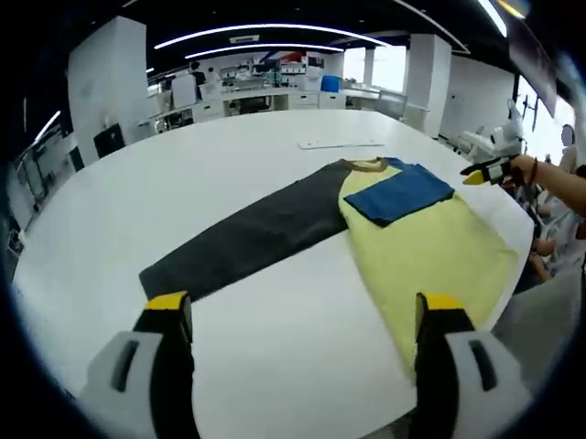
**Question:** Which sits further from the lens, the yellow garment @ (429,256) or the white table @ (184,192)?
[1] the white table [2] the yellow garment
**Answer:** [1]

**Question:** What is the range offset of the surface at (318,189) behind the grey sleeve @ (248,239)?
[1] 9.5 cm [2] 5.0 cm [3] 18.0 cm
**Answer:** [1]

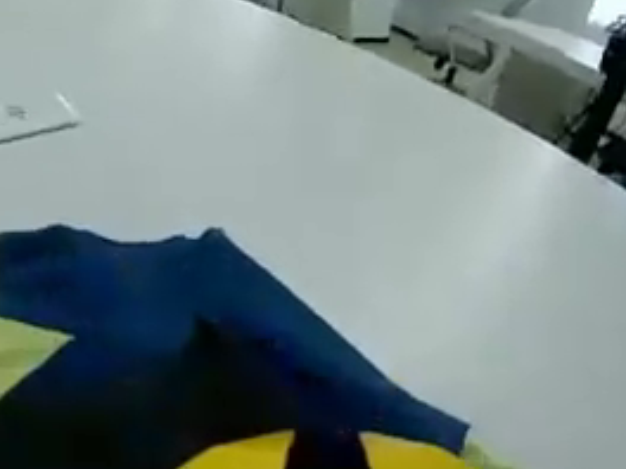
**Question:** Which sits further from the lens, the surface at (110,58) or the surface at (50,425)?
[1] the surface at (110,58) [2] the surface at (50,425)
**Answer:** [1]

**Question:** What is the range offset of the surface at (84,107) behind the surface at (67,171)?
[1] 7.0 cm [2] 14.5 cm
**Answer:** [1]

